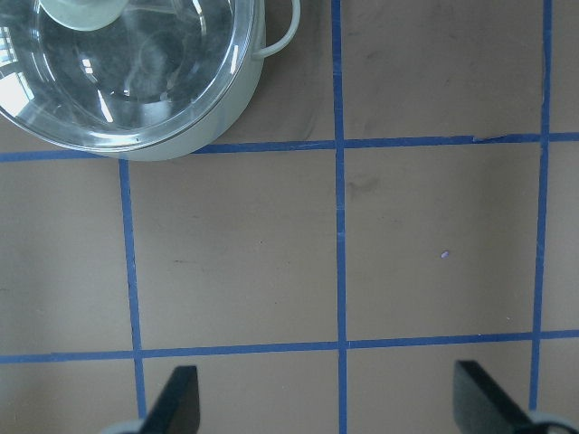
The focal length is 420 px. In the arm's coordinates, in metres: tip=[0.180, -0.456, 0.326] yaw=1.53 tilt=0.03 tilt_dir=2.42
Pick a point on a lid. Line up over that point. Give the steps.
Lid: at (121, 86)
Spot straight below the gripper: (297, 247)
Error right in the picture ≈ -0.174 m
Error up in the picture ≈ 0.173 m
Picture right, in the arm's axes = (cos(yaw), sin(yaw)) = (cos(1.53), sin(1.53)) = (0.041, 0.999)
Picture up, in the arm's axes = (-sin(yaw), cos(yaw)) = (-0.999, 0.041)
Move = error right × picture right + error up × picture up = -0.174 × (0.041, 0.999) + 0.173 × (-0.999, 0.041) = (-0.180, -0.167) m
Goal = tip + move = (0.180, -0.456) + (-0.180, -0.167) = (0.000, -0.623) m
Length of the move = √((-0.180)² + (-0.167)²) = 0.246 m
Lined up before the move (within 0.02 m)? 0.246 ≥ 0.02, so no
